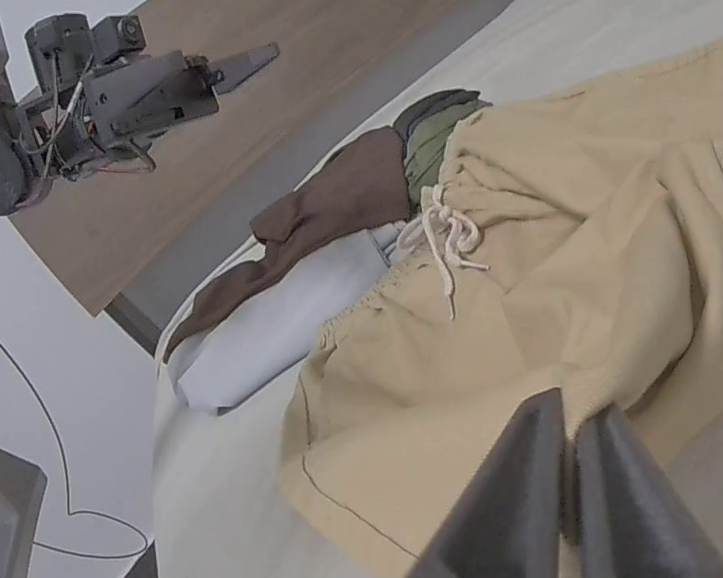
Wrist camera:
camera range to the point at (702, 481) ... 14.6 centimeters
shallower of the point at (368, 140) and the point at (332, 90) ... the point at (368, 140)
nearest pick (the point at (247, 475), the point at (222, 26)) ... the point at (247, 475)
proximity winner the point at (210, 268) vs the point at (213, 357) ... the point at (213, 357)
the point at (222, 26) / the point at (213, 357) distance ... 72.8 centimeters
